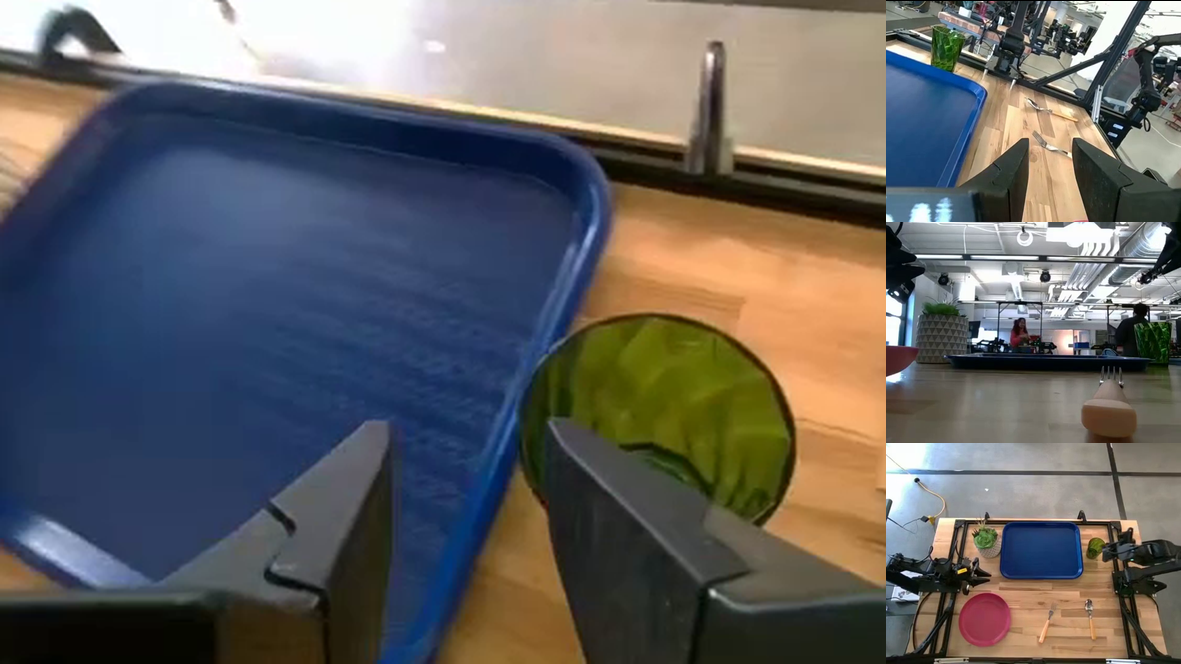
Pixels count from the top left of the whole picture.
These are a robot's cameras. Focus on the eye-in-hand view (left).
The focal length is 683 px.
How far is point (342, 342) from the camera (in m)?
0.42
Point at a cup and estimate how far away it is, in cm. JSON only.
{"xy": [660, 413], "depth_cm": 23.6}
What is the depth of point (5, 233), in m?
0.53
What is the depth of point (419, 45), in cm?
188.7
